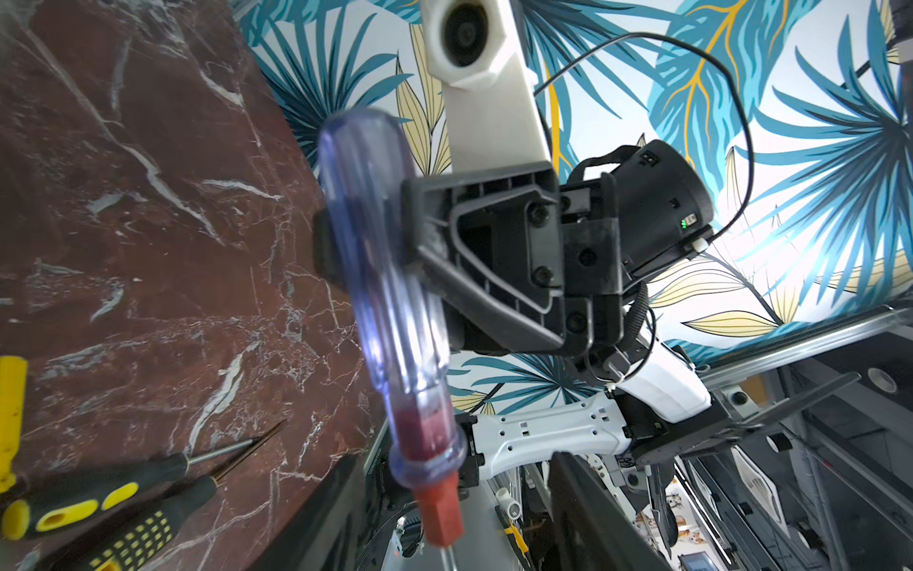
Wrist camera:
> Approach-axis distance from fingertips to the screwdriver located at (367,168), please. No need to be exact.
6 millimeters
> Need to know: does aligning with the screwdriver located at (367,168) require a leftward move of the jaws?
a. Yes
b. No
a
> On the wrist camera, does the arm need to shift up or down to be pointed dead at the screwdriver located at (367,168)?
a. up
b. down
a
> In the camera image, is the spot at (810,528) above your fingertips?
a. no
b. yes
a
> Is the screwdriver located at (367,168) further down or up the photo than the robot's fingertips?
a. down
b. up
b
